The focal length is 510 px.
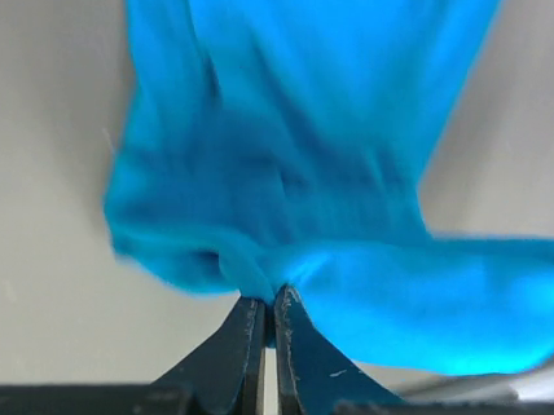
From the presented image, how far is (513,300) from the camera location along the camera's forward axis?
22.9 cm

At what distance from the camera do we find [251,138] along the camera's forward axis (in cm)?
27.6

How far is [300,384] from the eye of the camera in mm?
78

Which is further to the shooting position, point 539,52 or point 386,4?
point 539,52

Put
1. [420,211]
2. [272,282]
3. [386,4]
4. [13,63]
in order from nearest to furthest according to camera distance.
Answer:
[272,282], [13,63], [386,4], [420,211]

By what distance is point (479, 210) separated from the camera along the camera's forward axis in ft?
1.366

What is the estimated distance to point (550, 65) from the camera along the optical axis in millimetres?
386

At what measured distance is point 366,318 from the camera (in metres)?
0.181

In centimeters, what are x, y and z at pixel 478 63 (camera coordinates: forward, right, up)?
(34.9, 13.6, 9.7)

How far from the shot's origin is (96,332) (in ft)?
0.944

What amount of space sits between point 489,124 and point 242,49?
0.216m

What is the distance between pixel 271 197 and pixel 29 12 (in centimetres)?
14.6

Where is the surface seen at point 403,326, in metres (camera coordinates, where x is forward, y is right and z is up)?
(0.197, 0.049, -0.047)

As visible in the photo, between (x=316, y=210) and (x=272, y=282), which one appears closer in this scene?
(x=272, y=282)

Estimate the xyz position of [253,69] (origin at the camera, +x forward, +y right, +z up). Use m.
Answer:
(0.261, -0.012, 0.070)

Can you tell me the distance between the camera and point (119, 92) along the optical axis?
9.54 inches

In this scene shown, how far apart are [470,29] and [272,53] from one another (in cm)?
14.2

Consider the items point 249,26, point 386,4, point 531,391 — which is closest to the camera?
point 249,26

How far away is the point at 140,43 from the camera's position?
229 millimetres

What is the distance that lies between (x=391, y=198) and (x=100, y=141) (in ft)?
0.622

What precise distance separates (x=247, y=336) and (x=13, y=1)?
7.26 inches

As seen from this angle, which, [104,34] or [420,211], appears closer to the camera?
[104,34]

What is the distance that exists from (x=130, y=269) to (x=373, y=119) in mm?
172
